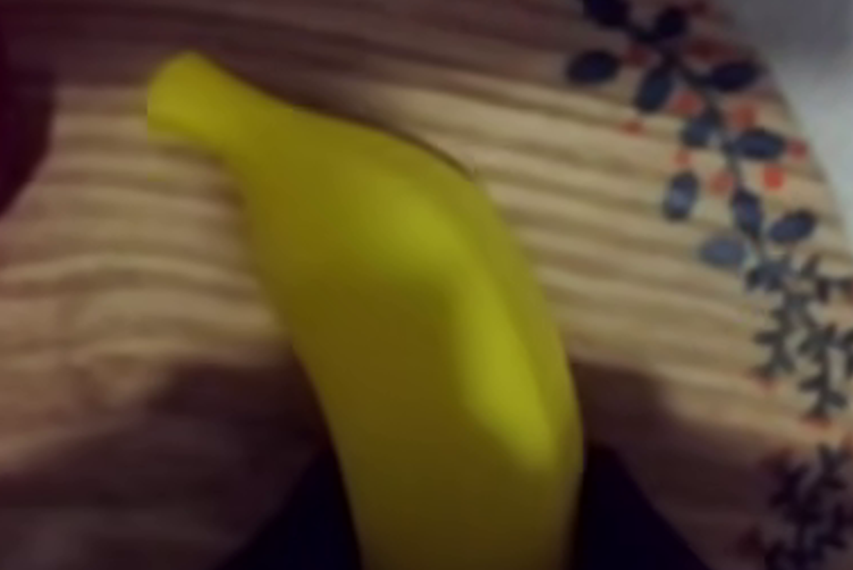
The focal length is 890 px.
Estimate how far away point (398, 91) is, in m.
0.120
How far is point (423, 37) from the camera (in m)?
0.118
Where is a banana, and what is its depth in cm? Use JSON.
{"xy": [391, 266], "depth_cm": 10.3}
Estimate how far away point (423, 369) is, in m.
0.105
